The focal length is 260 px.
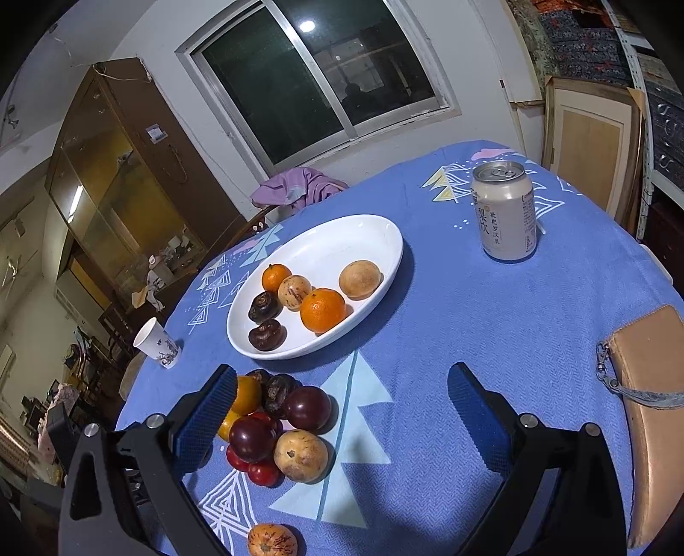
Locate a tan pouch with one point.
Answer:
(654, 385)

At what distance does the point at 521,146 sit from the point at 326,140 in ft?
3.603

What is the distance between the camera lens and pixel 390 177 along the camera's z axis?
52.0 cm

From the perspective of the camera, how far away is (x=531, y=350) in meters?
0.162

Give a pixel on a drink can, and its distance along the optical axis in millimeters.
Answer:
[505,214], 197 millimeters

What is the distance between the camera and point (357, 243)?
376mm

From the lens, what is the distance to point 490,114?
37.75 inches

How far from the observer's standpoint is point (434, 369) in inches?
7.80

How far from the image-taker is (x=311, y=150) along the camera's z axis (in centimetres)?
135.4

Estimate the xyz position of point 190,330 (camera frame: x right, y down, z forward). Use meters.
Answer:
(-0.319, 0.081, 0.479)

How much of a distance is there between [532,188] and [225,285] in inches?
22.53

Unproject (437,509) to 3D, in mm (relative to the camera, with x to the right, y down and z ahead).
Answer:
(60, 138, 117)

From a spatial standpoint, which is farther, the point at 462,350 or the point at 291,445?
the point at 462,350

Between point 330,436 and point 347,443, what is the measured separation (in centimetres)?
1.8

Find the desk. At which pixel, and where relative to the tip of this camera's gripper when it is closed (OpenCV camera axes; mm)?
(470, 342), offset (104, 6, 68)

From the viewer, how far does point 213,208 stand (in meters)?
1.298

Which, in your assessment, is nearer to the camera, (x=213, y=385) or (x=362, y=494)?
(x=213, y=385)

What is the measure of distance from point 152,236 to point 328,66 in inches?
57.31

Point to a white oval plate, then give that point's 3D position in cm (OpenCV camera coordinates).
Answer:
(368, 240), at (3.4, -7.2, 36.1)

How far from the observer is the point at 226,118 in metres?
1.169

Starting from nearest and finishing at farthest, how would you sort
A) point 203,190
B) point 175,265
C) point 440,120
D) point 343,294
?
point 343,294 < point 440,120 < point 203,190 < point 175,265
